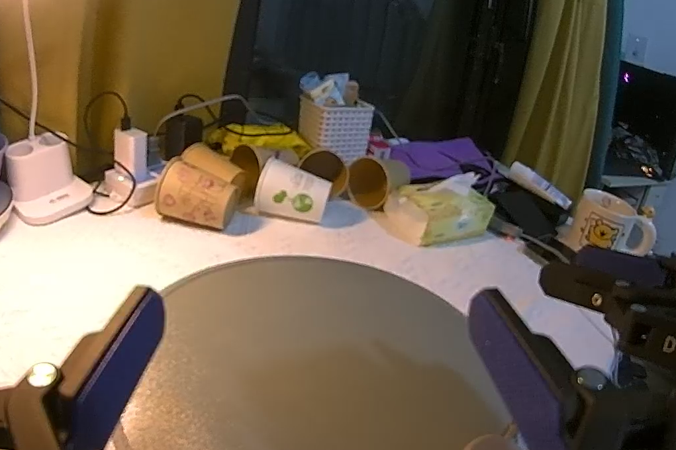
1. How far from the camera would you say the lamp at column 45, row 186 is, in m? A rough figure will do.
0.42 m
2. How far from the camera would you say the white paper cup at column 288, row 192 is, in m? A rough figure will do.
0.49 m
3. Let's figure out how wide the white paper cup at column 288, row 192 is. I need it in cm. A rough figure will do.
6 cm
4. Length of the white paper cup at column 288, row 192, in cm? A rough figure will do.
9 cm
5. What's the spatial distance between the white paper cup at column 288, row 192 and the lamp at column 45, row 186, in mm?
307 mm
